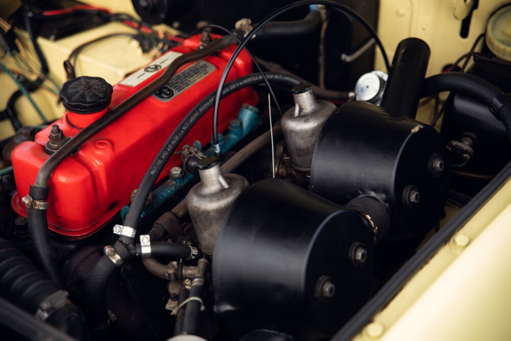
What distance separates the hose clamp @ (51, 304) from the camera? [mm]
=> roughly 796 mm
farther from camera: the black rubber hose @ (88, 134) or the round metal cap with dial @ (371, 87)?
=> the round metal cap with dial
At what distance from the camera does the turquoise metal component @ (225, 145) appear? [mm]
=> roughly 1053 mm
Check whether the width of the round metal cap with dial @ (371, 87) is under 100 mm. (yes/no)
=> yes
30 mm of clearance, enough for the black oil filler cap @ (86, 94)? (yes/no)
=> no
